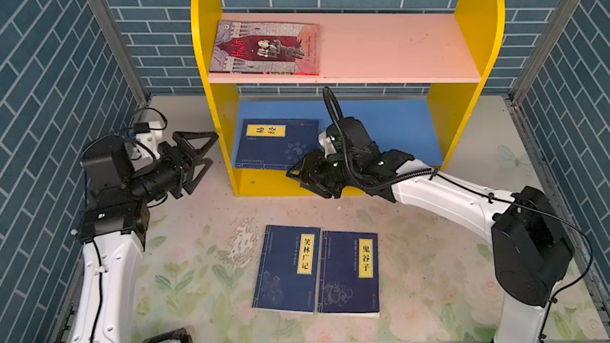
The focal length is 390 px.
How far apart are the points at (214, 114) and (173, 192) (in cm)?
16.6
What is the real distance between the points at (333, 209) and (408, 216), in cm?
18.8
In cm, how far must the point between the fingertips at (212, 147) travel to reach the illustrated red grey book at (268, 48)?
21.8
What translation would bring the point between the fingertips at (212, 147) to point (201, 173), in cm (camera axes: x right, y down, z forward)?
-2.0, 5.0, 0.2
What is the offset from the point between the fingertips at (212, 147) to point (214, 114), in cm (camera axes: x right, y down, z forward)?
0.2, -6.5, 1.2
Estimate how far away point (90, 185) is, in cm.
58.0
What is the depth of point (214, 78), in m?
0.70
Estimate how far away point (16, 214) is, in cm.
74.6
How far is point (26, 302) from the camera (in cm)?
76.7
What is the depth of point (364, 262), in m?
0.89
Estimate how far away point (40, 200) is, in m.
0.81
